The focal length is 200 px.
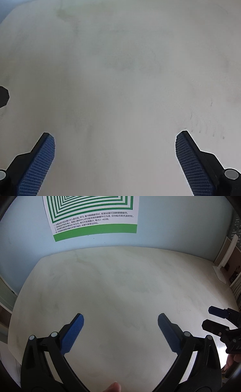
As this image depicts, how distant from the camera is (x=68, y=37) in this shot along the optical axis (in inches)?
12.81

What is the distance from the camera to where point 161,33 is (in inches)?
10.38

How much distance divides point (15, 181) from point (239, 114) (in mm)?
204

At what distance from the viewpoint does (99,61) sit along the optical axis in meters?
0.276

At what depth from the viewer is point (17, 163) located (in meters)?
0.082

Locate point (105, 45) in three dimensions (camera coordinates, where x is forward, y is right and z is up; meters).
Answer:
(0.286, -0.021, 0.077)

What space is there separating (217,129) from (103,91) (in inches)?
5.67

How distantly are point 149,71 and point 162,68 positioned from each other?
0.057 ft

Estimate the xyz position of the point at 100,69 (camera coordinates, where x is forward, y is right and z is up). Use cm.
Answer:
(26.9, -2.7, 3.9)

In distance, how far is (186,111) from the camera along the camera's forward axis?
0.206 metres

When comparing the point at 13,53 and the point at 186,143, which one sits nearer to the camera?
the point at 186,143

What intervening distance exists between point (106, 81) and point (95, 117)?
50mm

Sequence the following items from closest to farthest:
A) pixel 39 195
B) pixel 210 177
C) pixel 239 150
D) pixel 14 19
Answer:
pixel 210 177 < pixel 239 150 < pixel 39 195 < pixel 14 19

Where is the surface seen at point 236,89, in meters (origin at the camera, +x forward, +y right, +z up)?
(0.196, 0.130, 0.007)

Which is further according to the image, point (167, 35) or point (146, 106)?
point (167, 35)

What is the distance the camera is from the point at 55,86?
28.2 cm

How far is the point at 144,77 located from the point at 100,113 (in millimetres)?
70

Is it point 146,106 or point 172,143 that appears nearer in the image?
point 172,143

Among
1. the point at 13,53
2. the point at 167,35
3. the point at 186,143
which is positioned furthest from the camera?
the point at 13,53

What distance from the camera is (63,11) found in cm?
37.5

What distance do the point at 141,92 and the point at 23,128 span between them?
0.179 metres

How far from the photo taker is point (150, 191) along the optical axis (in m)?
0.180

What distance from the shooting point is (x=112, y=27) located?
30.1 centimetres
